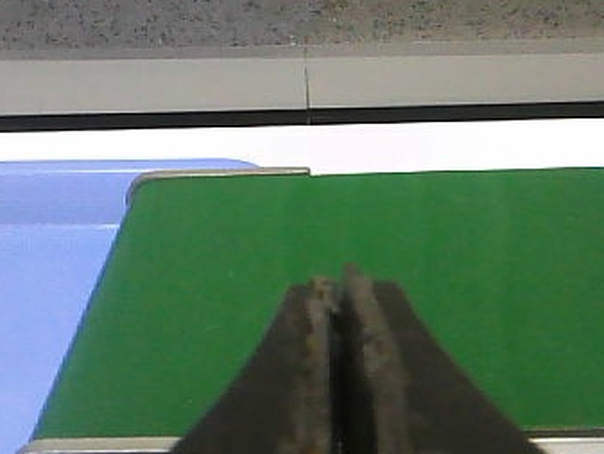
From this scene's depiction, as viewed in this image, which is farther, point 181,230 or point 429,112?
point 429,112

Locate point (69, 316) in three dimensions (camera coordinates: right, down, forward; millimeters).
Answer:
(-106, 40, 416)

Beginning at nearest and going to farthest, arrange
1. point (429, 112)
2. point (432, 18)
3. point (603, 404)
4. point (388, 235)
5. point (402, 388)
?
point (402, 388)
point (603, 404)
point (388, 235)
point (432, 18)
point (429, 112)

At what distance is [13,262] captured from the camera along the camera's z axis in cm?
45.4

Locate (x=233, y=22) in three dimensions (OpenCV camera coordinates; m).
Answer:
(-0.042, -0.126, 0.539)

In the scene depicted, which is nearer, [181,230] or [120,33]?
[181,230]

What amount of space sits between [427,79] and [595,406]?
0.332 m

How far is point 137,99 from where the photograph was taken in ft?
1.897

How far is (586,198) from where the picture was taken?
0.353m

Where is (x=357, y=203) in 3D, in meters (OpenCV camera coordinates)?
(0.023, -0.009, 0.359)

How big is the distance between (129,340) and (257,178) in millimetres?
107

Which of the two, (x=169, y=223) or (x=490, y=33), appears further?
(x=490, y=33)

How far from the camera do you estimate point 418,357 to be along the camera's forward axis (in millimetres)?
91

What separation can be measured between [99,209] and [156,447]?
23.9cm

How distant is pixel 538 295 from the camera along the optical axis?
11.95 inches

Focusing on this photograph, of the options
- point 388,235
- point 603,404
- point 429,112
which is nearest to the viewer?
point 603,404

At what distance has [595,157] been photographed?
520 millimetres

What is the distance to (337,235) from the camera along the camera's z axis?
341 millimetres

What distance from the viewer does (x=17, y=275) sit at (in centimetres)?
44.5

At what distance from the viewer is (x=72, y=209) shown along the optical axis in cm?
47.7

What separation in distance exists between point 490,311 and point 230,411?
22.7 cm
